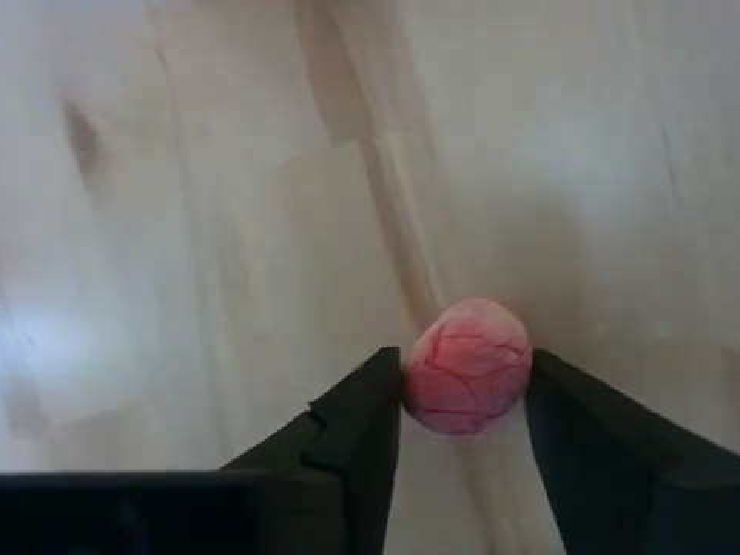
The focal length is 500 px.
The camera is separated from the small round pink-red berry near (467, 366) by 95 millimeters.
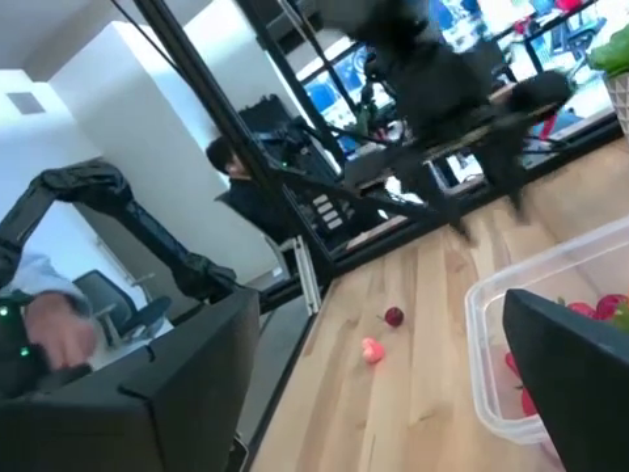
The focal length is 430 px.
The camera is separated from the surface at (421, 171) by 309 millimeters.
